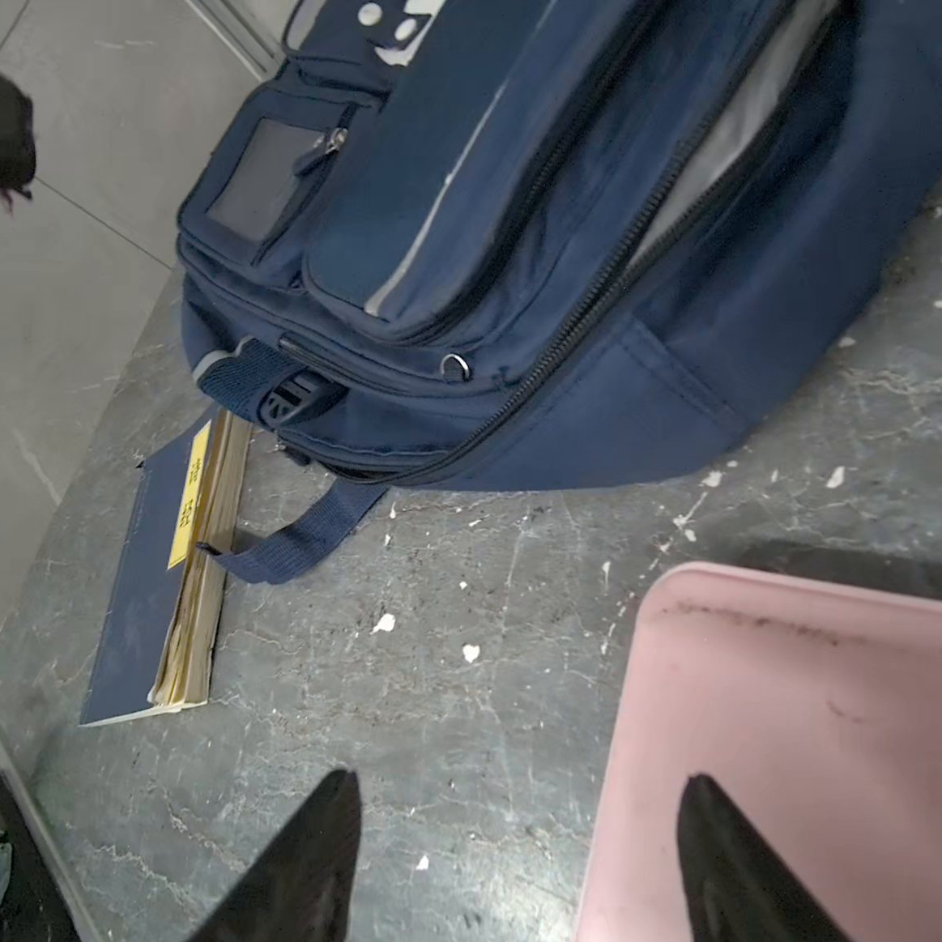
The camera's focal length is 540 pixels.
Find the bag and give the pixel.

(534,211)

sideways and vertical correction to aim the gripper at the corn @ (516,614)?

I don't see the corn anywhere in the frame.

